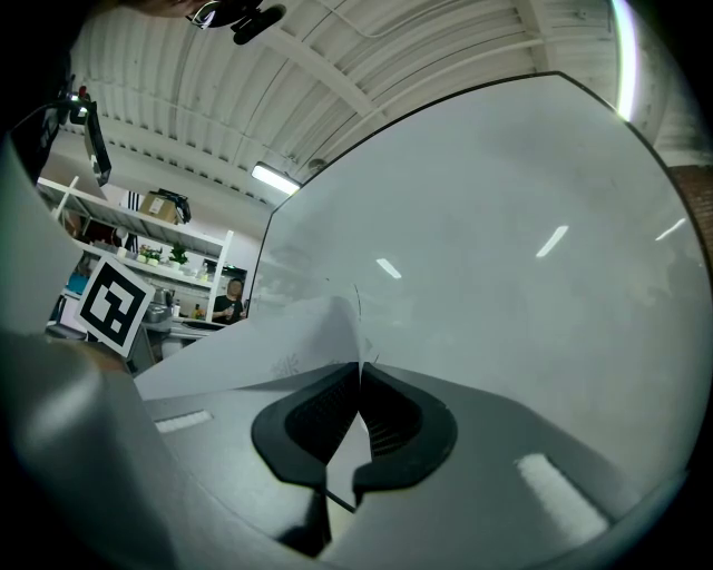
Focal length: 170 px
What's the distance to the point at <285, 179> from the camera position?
1370 millimetres.
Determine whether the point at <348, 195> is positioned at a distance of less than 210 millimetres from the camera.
No.
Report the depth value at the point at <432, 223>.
221 millimetres.
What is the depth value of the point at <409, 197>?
257 millimetres.
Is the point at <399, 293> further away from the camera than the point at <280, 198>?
No.
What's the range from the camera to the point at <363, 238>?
298 millimetres.
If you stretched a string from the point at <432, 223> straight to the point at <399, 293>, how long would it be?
111 millimetres.
